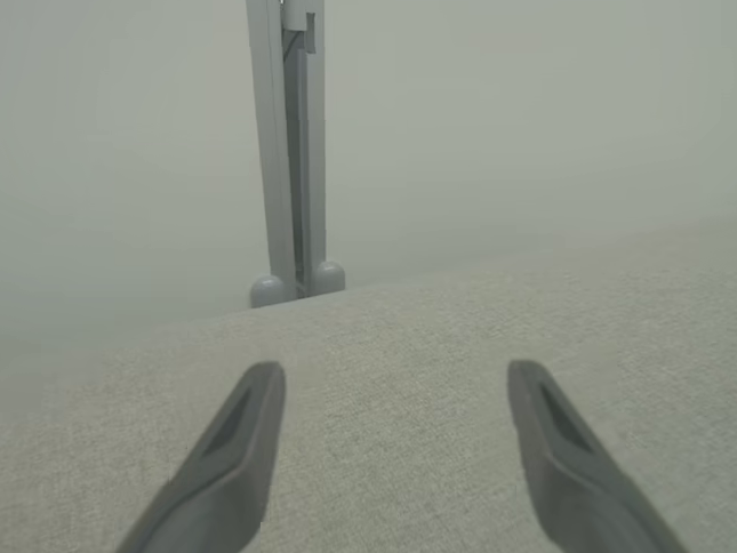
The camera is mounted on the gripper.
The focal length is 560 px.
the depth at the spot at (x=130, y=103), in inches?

20in

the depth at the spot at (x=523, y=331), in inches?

12in

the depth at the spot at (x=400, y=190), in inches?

26in

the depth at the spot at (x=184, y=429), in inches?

9in

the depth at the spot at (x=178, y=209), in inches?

23in

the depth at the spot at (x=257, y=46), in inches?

21in

